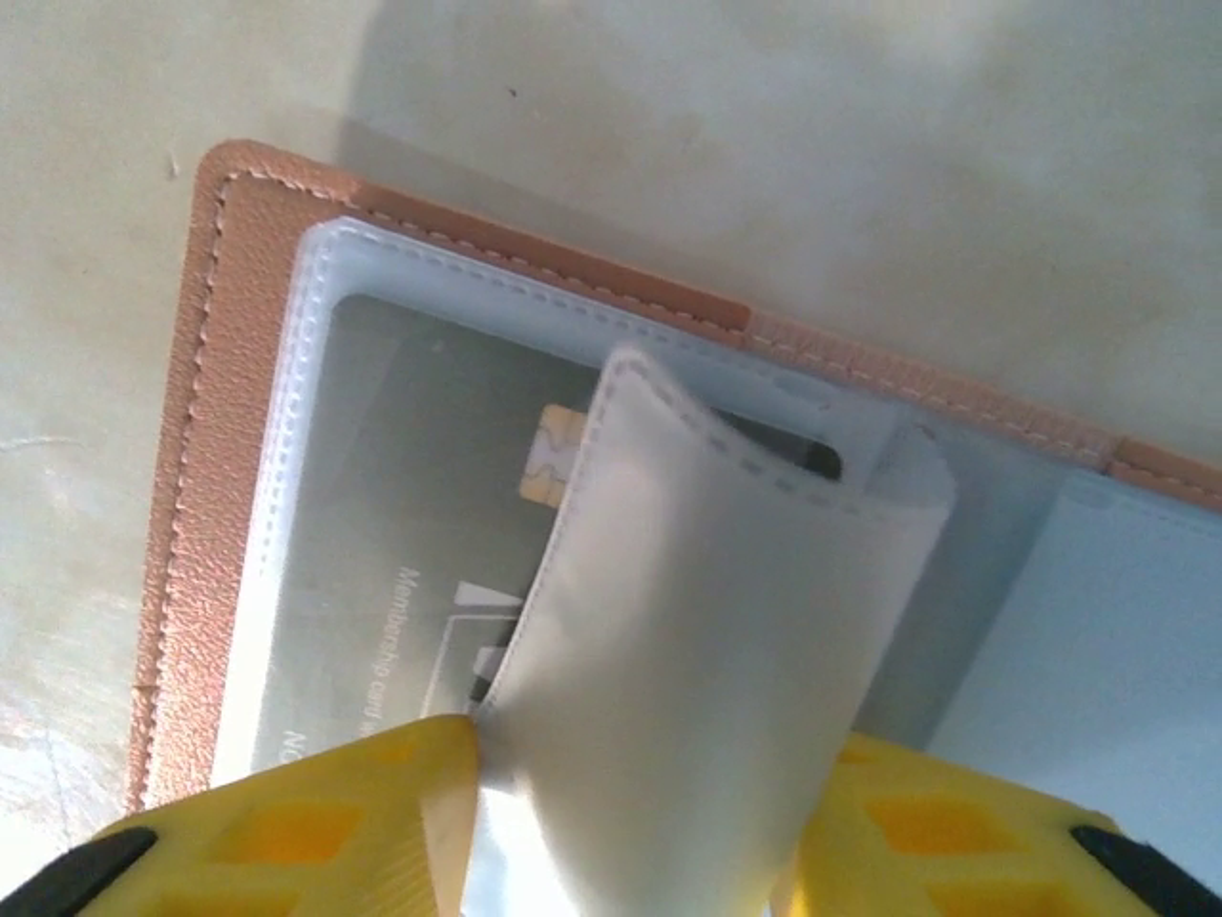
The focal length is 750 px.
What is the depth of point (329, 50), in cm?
7.9
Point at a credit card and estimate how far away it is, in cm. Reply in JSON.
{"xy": [384, 554], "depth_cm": 8.9}
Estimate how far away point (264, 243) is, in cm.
8.5
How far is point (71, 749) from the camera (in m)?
0.107
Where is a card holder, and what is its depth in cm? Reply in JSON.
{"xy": [201, 476], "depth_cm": 9.4}
